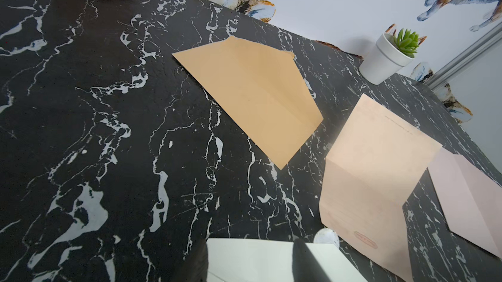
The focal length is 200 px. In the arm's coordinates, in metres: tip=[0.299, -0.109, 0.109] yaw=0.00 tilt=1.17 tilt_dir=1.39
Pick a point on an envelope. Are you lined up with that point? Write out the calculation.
Envelope: pixel (248, 73)
Going straight down, the gripper lands at: (205, 273)
Offset right in the image ≈ 0.033 m
Offset up in the image ≈ 0.263 m
Image right, in the arm's axes = (cos(yaw), sin(yaw)) = (cos(0.00), sin(0.00)) = (1.000, 0.000)
Image up, in the arm's axes = (-sin(yaw), cos(yaw)) = (0.000, 1.000)
Move = offset right × image right + offset up × image up = 0.033 × (1.000, 0.000) + 0.263 × (0.000, 1.000) = (0.033, 0.263) m
New position = tip + move = (0.299, -0.109) + (0.033, 0.263) = (0.332, 0.154) m
Distance to move = √(0.033² + 0.263²) = 0.265 m
Lined up (within 0.02 m)? 0.265 ≥ 0.02, so no
